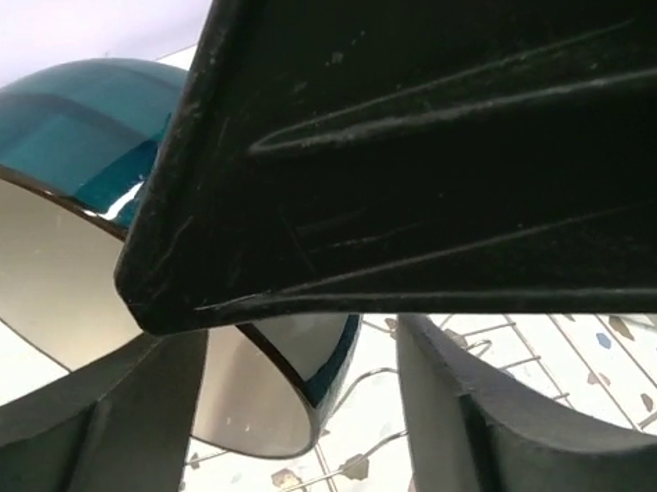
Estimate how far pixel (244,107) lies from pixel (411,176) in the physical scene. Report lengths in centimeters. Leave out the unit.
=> 2.1
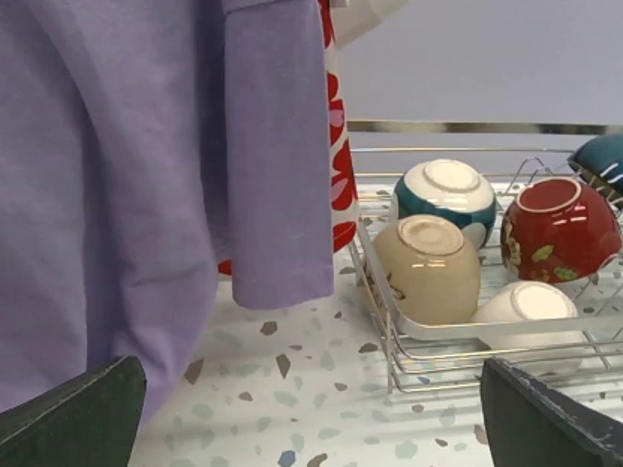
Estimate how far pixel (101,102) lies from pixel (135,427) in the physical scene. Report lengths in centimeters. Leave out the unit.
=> 17.7
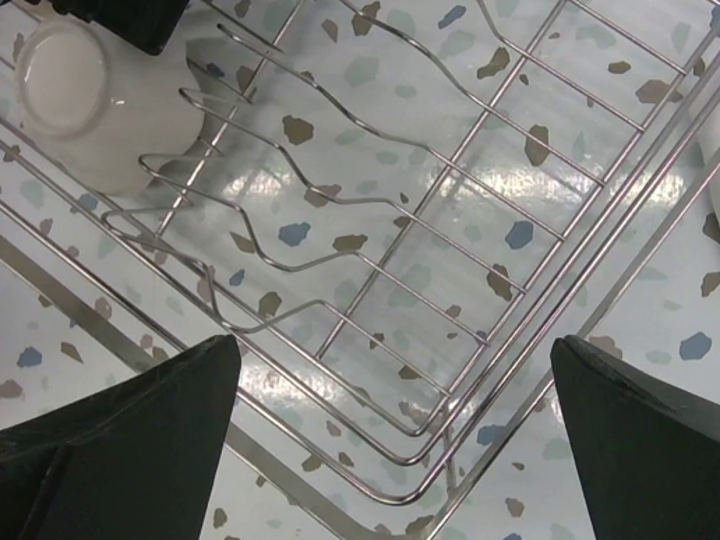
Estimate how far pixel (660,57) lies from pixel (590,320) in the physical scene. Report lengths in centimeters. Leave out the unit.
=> 13.1
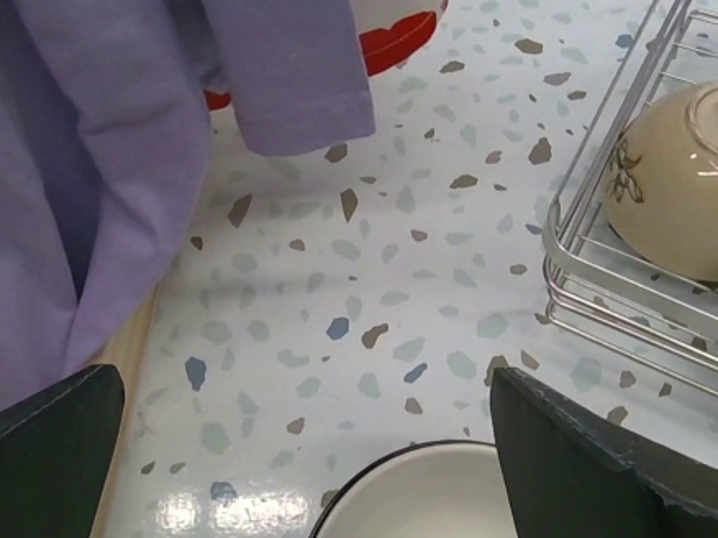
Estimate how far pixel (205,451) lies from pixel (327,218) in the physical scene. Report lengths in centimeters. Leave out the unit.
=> 16.7
